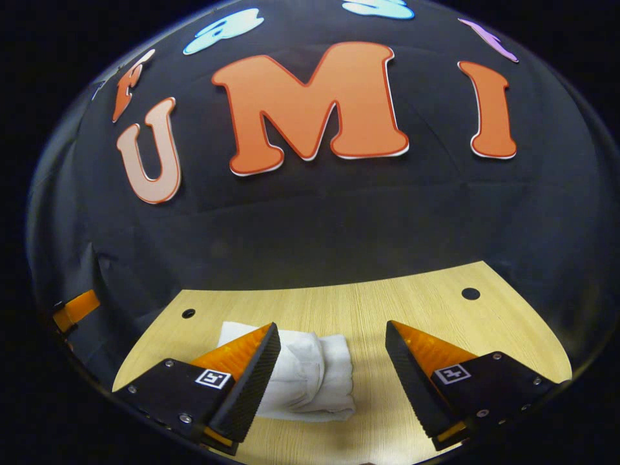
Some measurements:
**Question:** Between the wooden bench at pixel (363, 310) and the spot at pixel (205, 329), how far is it? In centimetres, please. No need to be exact. Leave out the unit.
**Answer:** 47

**Question:** Between the spot at pixel (349, 372) and the spot at pixel (244, 183), how far is it? In centimetres, please. No need to be exact. Leave out the unit.
**Answer:** 48

**Question:** Between the spot at pixel (484, 179) and the spot at pixel (380, 347), how far is it? In centimetres, please. No need to be exact. Leave out the unit.
**Answer:** 53

**Question:** Between the spot at pixel (161, 245) and the spot at pixel (471, 135), how far is it? In centimetres, please. No need to be exact. Leave out the unit.
**Answer:** 94

**Question:** How much distance separates the camera from the spot at pixel (161, 245)? In centimetres, please. No need to be exact. Leave out the unit.
**Answer:** 55

**Question:** does the camera sit more than 110 cm from the wooden bench at pixel (363, 310)
Write 1 for yes and 0 for no.
**Answer:** 0

**Question:** What's the depth to the spot at pixel (380, 347)? In centimetres, please. No need to be exact. Leave out the unit.
**Answer:** 36

